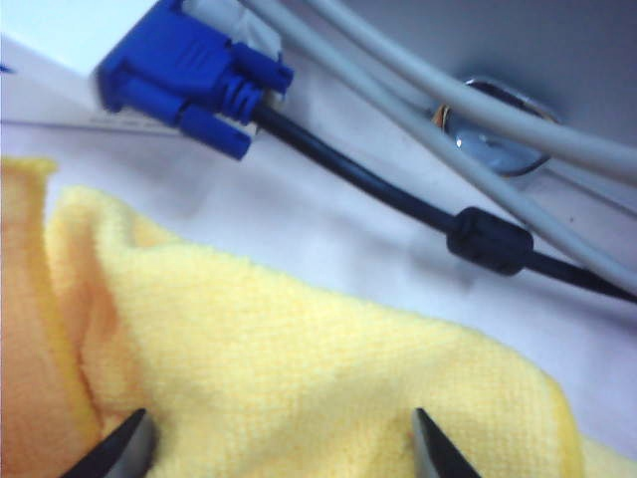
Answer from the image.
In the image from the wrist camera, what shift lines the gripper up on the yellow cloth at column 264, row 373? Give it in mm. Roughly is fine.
Left 4 millimeters and up 8 millimeters.

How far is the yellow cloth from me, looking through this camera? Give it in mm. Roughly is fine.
Approx. 95 millimeters.

